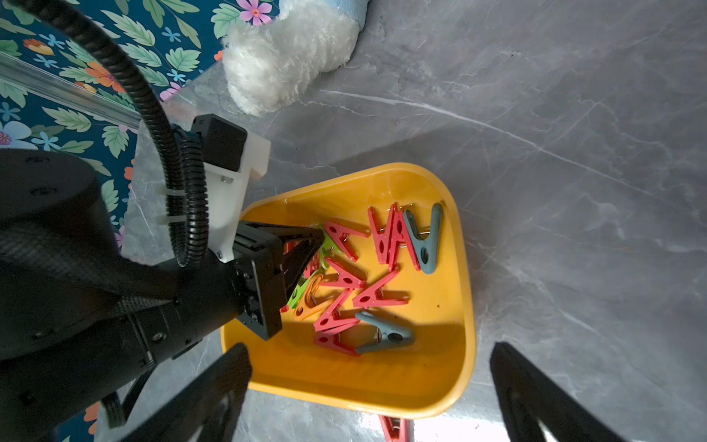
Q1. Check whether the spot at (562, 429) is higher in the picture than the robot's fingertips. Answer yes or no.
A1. No

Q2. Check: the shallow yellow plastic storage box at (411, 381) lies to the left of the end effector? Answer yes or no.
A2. No

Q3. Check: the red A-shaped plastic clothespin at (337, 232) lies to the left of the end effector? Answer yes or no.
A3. Yes

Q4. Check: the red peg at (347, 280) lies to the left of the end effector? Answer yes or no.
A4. Yes

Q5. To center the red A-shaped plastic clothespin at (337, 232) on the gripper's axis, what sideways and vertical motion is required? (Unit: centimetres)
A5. Left 2.8 cm and down 4.7 cm

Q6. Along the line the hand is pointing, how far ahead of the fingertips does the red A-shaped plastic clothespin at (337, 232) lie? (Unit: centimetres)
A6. 17.0 cm

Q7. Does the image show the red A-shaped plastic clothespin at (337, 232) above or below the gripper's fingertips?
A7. Above

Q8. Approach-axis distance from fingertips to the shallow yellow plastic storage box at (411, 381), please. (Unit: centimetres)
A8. 5.3 cm

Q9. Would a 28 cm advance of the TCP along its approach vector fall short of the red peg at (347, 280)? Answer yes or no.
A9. No

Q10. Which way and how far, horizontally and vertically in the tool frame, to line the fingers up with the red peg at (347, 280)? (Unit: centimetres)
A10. Left 1.6 cm and down 8.2 cm

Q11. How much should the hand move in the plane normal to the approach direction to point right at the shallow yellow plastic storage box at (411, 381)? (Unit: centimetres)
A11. Right 3.6 cm and down 9.9 cm

